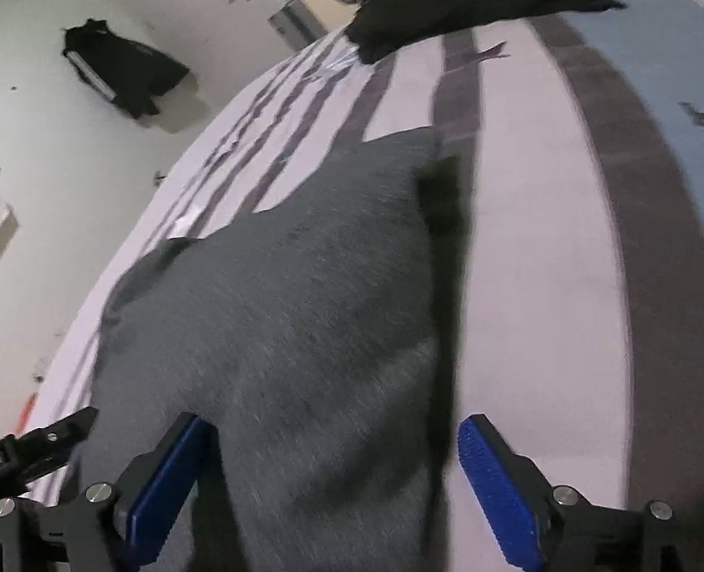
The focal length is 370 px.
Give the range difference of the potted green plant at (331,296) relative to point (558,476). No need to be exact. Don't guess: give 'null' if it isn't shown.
null
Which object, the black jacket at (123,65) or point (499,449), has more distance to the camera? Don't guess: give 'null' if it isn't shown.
That would be the black jacket at (123,65).
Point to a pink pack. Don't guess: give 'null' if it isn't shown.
null
